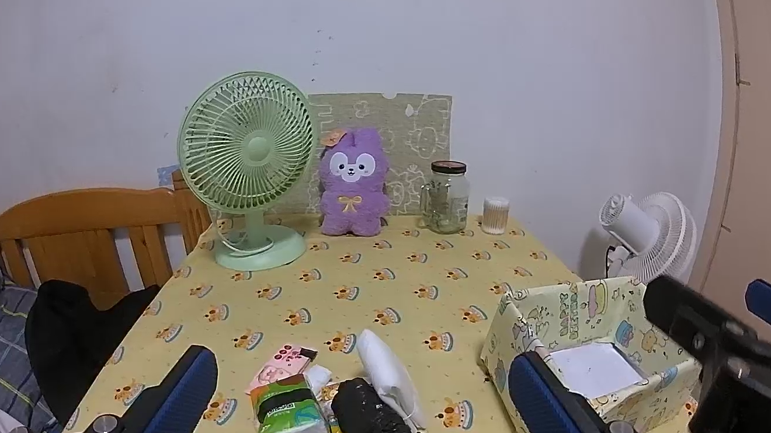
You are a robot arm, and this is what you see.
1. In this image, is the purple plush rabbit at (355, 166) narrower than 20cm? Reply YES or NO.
YES
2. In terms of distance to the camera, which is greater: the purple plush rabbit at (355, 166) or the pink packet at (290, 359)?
The purple plush rabbit
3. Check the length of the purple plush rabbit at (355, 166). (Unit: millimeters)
Approximately 220mm
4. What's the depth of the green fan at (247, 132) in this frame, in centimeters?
Approximately 47.9cm
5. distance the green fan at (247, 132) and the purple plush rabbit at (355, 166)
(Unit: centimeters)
Approximately 27.1cm
